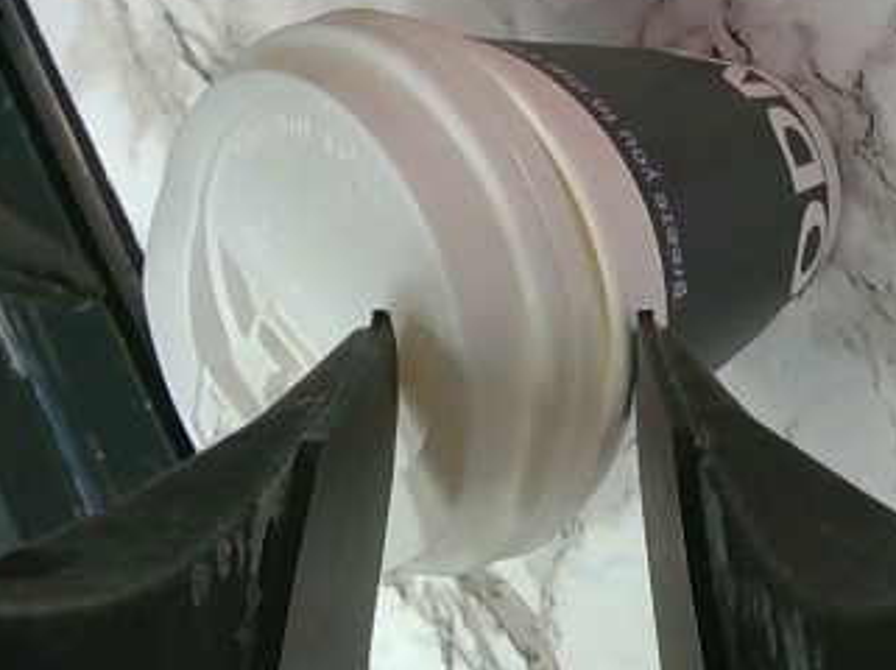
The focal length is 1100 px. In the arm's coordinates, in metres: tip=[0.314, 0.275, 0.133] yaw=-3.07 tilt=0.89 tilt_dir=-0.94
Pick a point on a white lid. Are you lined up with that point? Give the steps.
White lid: at (358, 174)
Going straight down, the gripper lands at: (515, 354)
Error right in the picture ≈ -0.019 m
Error up in the picture ≈ 0.024 m
Picture right, in the arm's axes = (cos(yaw), sin(yaw)) = (cos(-3.07), sin(-3.07)) = (-0.997, -0.072)
Picture up, in the arm's axes = (-sin(yaw), cos(yaw)) = (0.072, -0.997)
Move = error right × picture right + error up × picture up = -0.019 × (-0.997, -0.072) + 0.024 × (0.072, -0.997) = (0.021, -0.023) m
New position = tip + move = (0.314, 0.275) + (0.021, -0.023) = (0.335, 0.252) m
Length of the move = √(0.021² + (-0.023)²) = 0.031 m
Lined up (within 0.02 m)? 0.031 ≥ 0.02, so no
